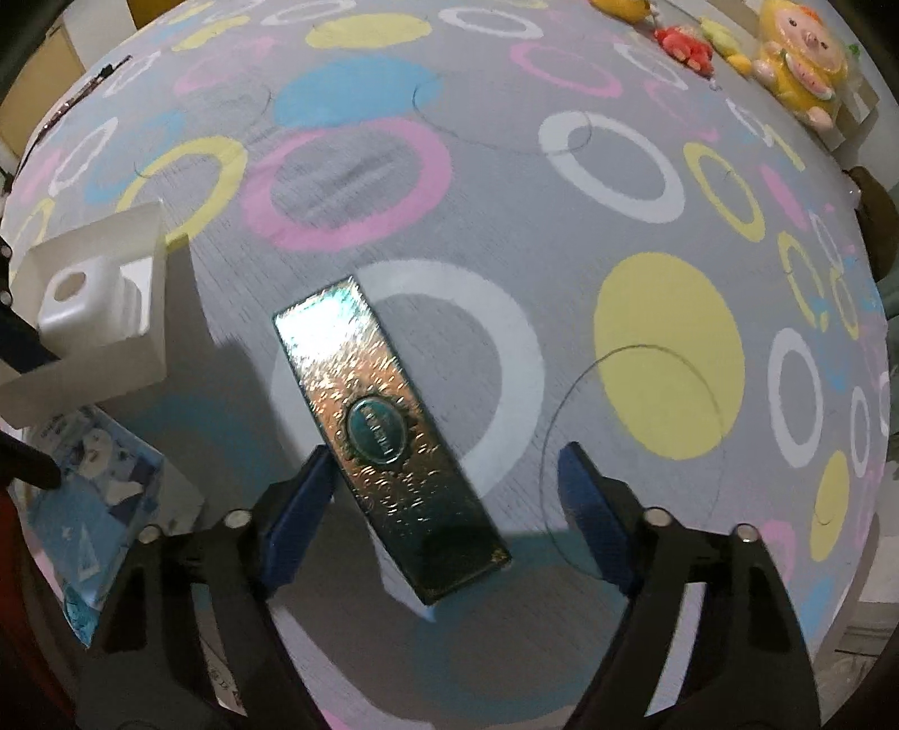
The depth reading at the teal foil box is 0.12m.
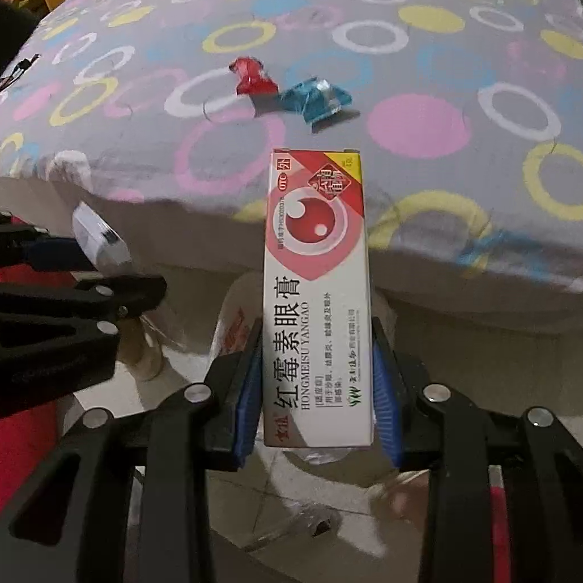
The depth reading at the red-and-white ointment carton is 0.11m.
